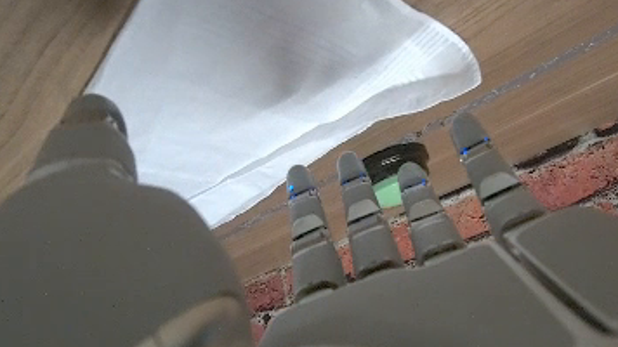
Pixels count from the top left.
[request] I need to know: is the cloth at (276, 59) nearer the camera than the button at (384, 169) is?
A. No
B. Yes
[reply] B
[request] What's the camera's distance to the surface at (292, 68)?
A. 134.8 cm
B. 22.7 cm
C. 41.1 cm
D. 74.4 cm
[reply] B
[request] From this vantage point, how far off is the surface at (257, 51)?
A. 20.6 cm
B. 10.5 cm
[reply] A
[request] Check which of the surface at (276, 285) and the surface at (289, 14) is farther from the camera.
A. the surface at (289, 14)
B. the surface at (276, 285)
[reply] B
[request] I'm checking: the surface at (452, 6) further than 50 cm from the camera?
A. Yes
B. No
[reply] B
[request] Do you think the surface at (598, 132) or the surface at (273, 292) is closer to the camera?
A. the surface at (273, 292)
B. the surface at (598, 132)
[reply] B
